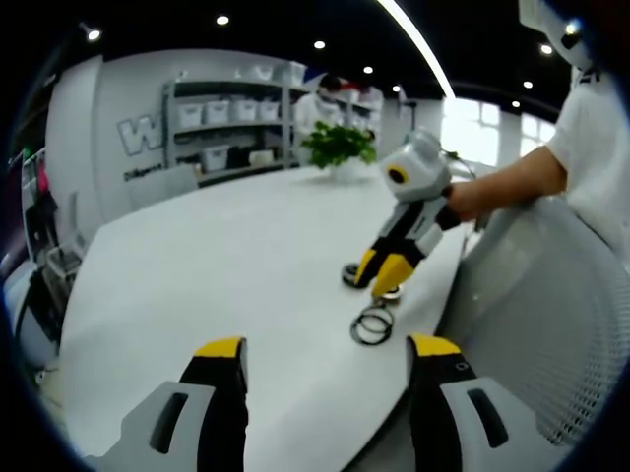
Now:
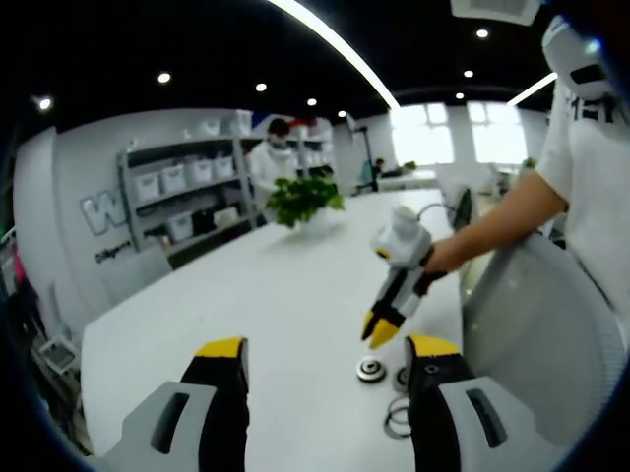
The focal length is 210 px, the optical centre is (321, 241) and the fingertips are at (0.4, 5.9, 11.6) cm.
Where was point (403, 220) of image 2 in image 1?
[428, 138]
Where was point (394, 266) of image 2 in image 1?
[405, 199]
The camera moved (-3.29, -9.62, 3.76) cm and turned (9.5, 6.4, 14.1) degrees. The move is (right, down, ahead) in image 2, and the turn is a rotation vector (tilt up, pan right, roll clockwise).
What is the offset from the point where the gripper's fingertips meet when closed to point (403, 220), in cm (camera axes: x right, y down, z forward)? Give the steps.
In image 1: (428, 138)
Lens distortion: too large to triangulate
Depth ≈ 25.9 cm
Right of the camera ≈ 10.7 cm
Down from the camera ≈ -2.8 cm
From the fingertips = (right, down, depth) - fingertips = (10.7, -2.8, 25.9) - (0.4, 5.9, 11.6) = (10.3, -8.7, 14.3) cm
Would closing now pinch that exact spot? no
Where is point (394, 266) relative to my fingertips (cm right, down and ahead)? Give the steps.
In image 1: (405, 199)
Lens distortion: too large to triangulate
Depth ≈ 31.8 cm
Right of the camera ≈ 11.6 cm
Down from the camera ≈ 4.0 cm
From the fingertips = (right, down, depth) - fingertips = (11.6, 4.0, 31.8) - (0.4, 5.9, 11.6) = (11.2, -1.9, 20.2) cm
Would closing now pinch that exact spot? no
